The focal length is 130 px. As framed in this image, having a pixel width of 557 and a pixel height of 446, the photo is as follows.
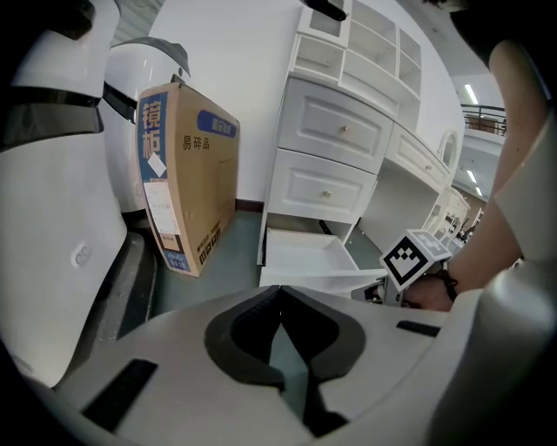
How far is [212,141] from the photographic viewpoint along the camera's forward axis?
42.3 cm

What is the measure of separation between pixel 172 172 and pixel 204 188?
0.563 feet

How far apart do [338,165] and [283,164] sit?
0.587ft

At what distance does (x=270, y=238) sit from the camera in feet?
1.737

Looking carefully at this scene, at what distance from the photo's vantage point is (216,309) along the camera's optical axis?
61mm

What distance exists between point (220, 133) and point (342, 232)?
697 millimetres

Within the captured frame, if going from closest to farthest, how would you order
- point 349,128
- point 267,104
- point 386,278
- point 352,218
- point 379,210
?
point 386,278 < point 349,128 < point 352,218 < point 267,104 < point 379,210

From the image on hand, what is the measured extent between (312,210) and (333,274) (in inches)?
9.79

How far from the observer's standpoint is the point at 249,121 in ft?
2.389

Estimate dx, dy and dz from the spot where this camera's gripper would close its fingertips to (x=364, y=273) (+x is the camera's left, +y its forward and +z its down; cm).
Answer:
(-21.6, 18.5, 7.9)

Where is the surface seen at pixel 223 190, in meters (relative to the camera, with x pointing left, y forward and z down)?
(0.292, 0.662, -0.174)

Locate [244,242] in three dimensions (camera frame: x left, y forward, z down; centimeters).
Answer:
(19.3, 75.0, 11.5)

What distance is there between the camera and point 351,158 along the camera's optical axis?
374 mm

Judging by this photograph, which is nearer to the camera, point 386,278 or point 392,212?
point 386,278

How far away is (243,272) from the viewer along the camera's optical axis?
0.571 meters

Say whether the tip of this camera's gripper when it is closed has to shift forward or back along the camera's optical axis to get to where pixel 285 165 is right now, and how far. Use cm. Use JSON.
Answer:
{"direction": "forward", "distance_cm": 27.3}

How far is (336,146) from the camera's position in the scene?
35.6cm

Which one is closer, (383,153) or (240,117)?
(383,153)

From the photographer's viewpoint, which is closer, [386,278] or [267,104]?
[386,278]

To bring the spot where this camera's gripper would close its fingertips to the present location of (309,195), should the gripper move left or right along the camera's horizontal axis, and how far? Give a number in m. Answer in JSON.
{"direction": "right", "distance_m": 0.098}

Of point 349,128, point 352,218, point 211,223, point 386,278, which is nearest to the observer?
point 386,278

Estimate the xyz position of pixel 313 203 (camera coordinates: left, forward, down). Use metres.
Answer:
(-0.125, 0.452, -0.069)

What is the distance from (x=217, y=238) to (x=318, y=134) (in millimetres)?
652

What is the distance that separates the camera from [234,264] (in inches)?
23.50

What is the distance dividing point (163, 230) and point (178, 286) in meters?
0.240

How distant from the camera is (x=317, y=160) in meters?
0.376

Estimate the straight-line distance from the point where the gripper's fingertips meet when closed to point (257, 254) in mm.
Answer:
596
